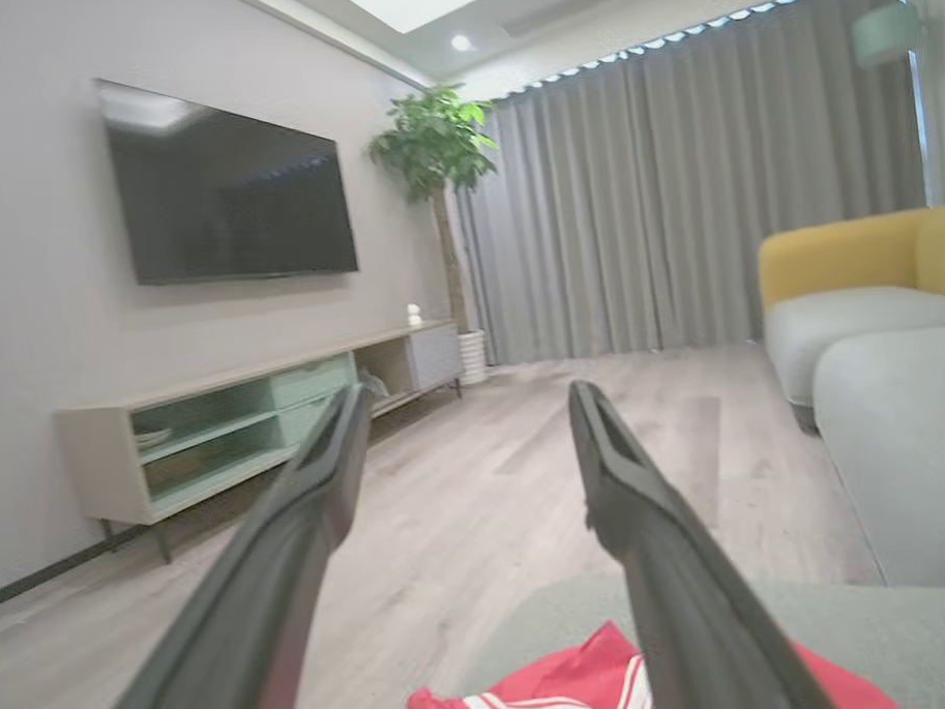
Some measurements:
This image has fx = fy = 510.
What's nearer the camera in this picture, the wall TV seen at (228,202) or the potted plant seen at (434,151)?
The wall TV is the nearer one.
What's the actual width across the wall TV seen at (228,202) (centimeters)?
74.1 cm, roughly.
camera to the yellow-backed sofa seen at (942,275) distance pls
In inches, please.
75.2 in or so.
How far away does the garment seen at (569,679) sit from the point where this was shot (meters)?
It's roughly 0.342 m from the lens.
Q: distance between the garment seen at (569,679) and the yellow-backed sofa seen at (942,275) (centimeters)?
Looks like 244.7 cm.
